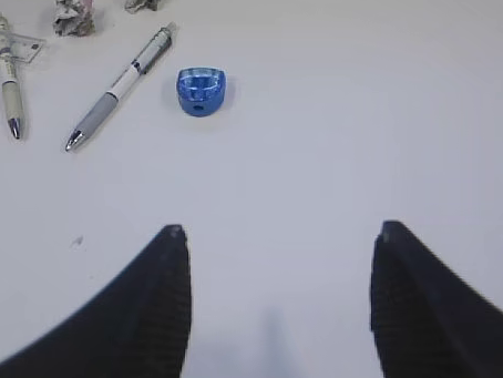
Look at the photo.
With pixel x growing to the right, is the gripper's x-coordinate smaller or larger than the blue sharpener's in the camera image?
Larger
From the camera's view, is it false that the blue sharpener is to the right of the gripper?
Yes
